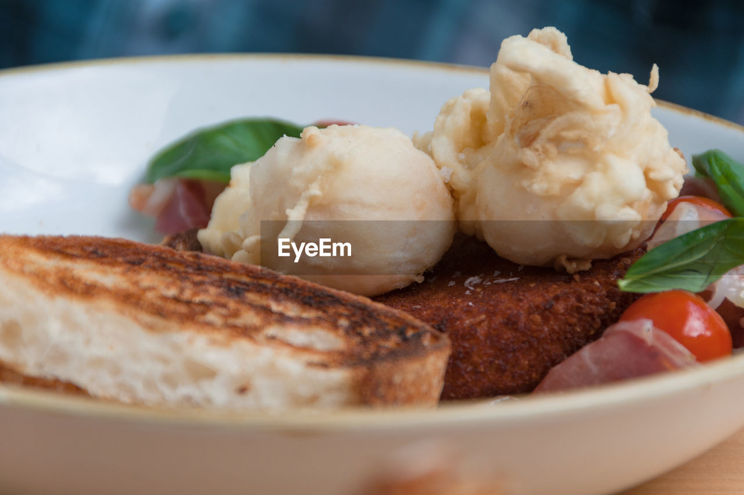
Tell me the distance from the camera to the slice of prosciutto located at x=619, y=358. About 23.9 centimetres.
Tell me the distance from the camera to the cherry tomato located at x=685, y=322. About 24.7 centimetres.
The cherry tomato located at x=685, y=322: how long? That's around 2.5 centimetres.
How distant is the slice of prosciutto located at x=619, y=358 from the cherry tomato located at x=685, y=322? 2.1 centimetres or so.
